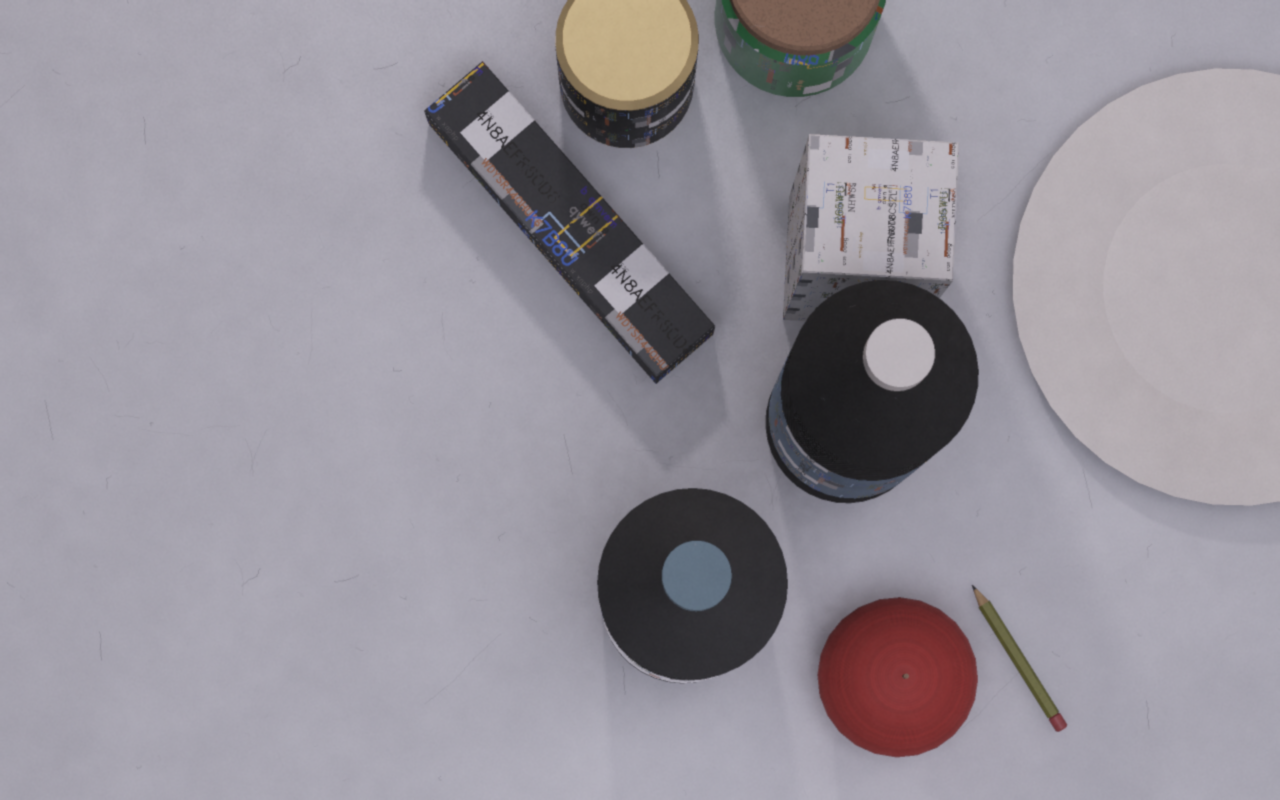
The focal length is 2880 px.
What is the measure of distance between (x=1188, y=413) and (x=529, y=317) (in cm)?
36.2

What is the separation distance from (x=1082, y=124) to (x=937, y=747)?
349 mm

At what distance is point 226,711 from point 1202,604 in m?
0.530

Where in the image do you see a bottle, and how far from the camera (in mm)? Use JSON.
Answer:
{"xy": [870, 391], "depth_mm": 1288}

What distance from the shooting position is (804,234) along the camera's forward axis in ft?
4.610

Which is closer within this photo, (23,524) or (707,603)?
(707,603)

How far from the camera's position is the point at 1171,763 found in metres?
1.551

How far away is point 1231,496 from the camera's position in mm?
1552

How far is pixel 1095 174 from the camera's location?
5.163 feet

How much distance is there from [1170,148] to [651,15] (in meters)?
0.306

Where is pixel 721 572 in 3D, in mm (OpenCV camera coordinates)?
(35, 75, 1250)

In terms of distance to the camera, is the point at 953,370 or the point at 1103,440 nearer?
the point at 953,370

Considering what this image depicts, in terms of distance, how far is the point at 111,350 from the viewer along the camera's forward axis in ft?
5.157

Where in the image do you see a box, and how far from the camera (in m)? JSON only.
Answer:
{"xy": [869, 217], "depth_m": 1.405}

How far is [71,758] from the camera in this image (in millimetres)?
1548

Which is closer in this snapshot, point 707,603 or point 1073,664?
point 707,603

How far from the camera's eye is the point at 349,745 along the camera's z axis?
155.0cm

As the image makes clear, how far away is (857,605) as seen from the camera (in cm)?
155.9

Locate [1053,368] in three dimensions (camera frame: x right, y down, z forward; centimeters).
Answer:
(22.4, -1.7, 156.0)
